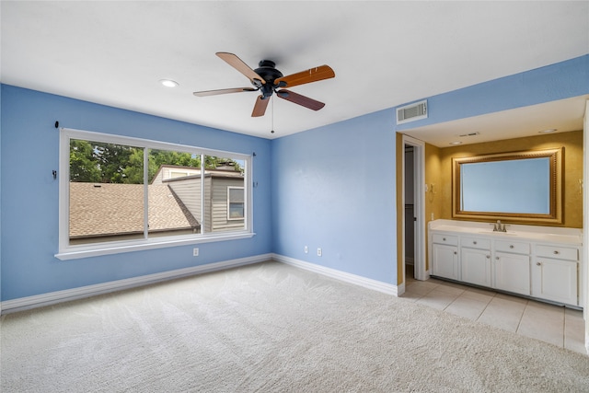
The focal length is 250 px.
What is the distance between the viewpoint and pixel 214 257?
4.39m

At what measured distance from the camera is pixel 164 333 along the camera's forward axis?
2.39m

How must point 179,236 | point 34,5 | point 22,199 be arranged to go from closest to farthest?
point 34,5, point 22,199, point 179,236

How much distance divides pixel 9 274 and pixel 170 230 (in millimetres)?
1796

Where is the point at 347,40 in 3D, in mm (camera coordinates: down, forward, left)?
(-1208, 1926, -408)

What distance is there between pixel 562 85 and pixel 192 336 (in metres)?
4.03

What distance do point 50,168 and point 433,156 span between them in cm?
539

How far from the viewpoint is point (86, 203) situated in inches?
130

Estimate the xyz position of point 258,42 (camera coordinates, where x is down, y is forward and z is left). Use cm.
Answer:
(-120, 195, 28)

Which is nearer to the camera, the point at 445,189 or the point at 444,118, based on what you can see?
the point at 444,118

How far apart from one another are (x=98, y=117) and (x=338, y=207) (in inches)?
141

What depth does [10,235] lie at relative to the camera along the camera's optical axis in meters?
2.75

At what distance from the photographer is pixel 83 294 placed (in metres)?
3.17

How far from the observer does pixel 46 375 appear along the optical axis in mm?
1822

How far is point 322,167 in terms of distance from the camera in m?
4.27

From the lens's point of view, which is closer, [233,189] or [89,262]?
[89,262]

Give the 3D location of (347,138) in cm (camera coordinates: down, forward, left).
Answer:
(-90, 388, -82)

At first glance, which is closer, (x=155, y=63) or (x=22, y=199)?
(x=155, y=63)

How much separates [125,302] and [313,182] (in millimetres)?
3163

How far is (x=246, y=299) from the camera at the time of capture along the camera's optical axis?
3.16 meters

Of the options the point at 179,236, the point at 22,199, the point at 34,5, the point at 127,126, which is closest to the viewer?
the point at 34,5

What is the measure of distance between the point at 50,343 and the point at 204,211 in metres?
2.51

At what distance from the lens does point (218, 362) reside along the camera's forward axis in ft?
6.50
